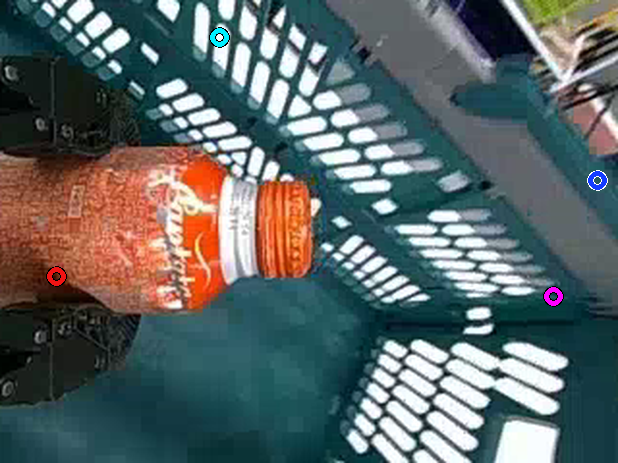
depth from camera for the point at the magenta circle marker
26.1 cm
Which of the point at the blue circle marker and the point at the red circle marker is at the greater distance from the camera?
the point at the blue circle marker
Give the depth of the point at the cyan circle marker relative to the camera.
21.9 cm
